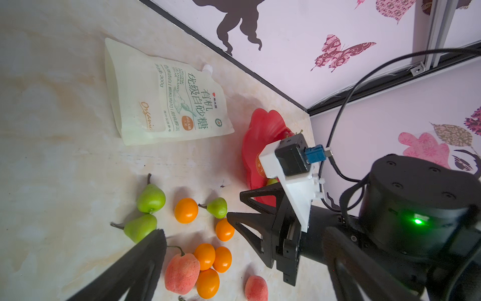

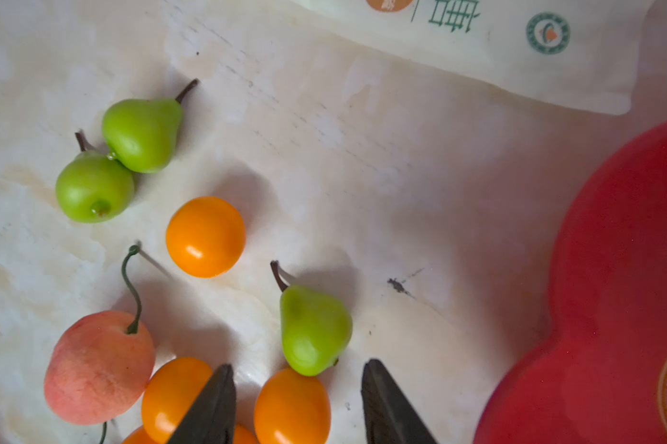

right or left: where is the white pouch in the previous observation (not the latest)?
left

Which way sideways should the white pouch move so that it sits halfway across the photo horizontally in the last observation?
left

